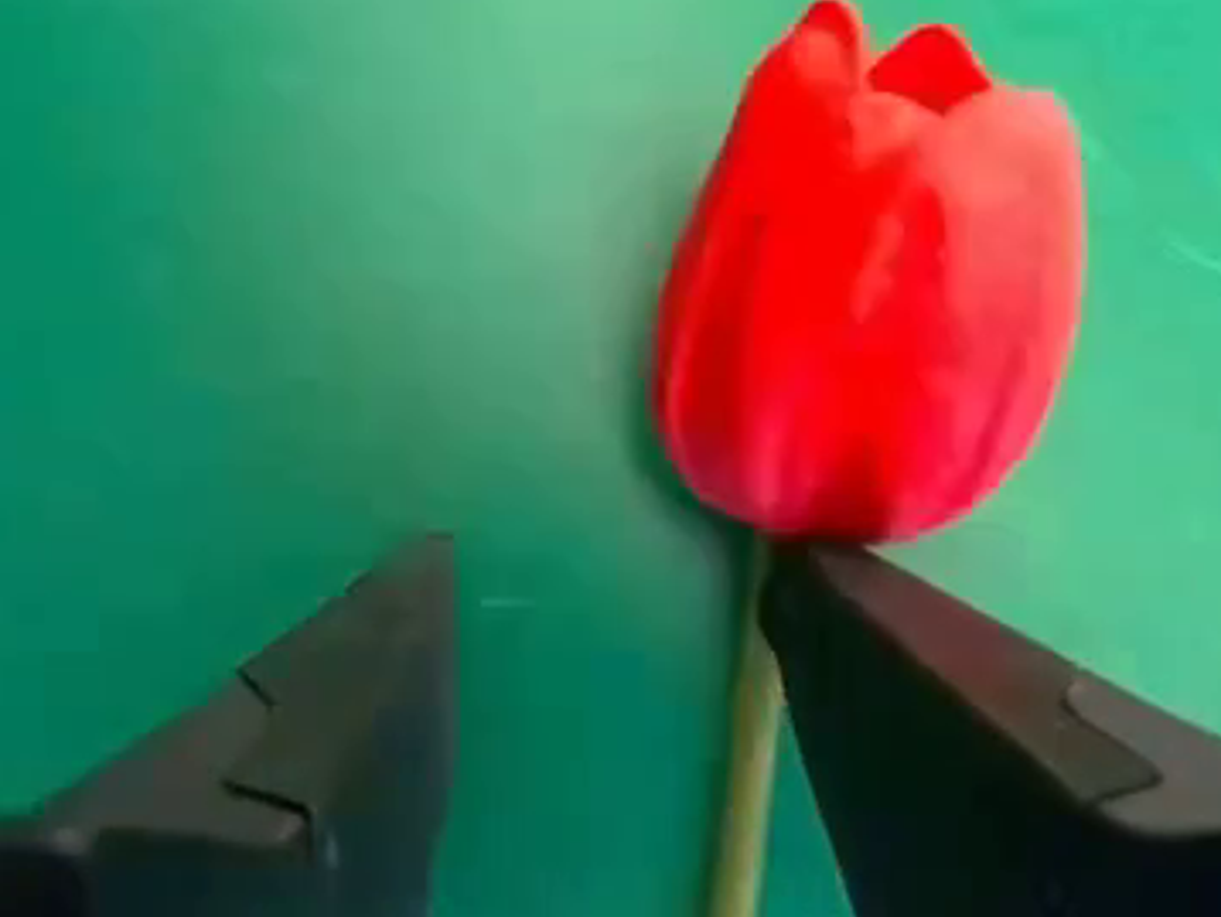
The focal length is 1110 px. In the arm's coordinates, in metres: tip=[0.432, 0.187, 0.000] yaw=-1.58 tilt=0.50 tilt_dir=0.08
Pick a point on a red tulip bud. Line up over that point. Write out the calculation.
Red tulip bud: at (871, 288)
Spot straight below the gripper: (633, 569)
Gap right in the picture ≈ 0.019 m
Gap up in the picture ≈ 0.023 m
Picture right, in the arm's axes = (cos(yaw), sin(yaw)) = (cos(-1.58), sin(-1.58)) = (-0.009, -1.000)
Picture up, in the arm's axes = (-sin(yaw), cos(yaw)) = (1.000, -0.009)
Move = gap right · picture right + gap up · picture up = 0.019 · (-0.009, -1.000) + 0.023 · (1.000, -0.009) = (0.023, -0.019) m
Goal = tip + move = (0.432, 0.187) + (0.023, -0.019) = (0.455, 0.168) m
Length of the move = √(0.023² + (-0.019)²) = 0.030 m
Lined up already (within 0.02 m)? 0.030 ≥ 0.02, so no
